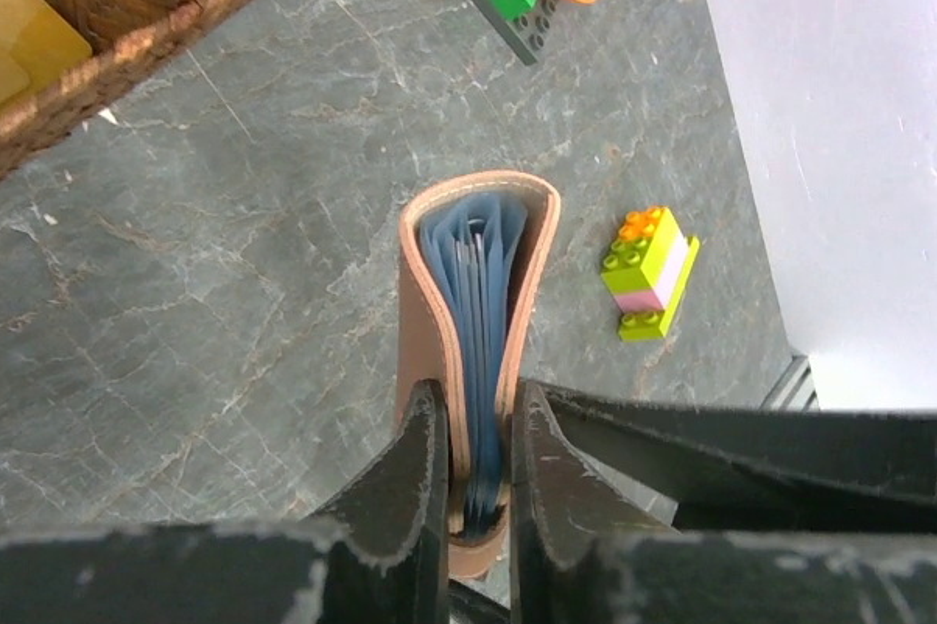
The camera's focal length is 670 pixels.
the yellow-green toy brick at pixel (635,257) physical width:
3.7 cm
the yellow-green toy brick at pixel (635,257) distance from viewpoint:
43.1 cm
